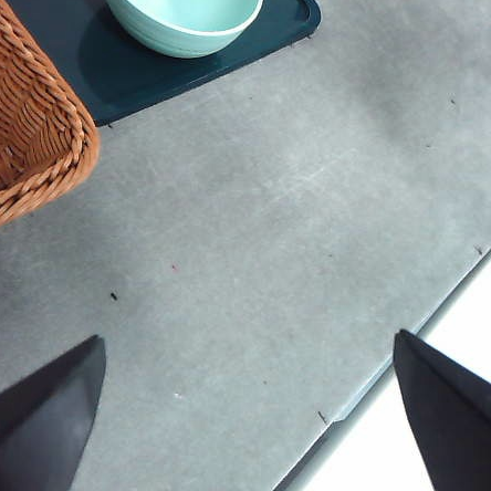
Query: which way does the bowl at (185, 9) need to move to get to the basket at (25, 147)? left or right? Return JSON.
Result: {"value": "left"}
Query: Toward the bowl at (185, 9) in the image: is the basket at (25, 147) moved up or down? Return JSON.
Result: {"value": "up"}
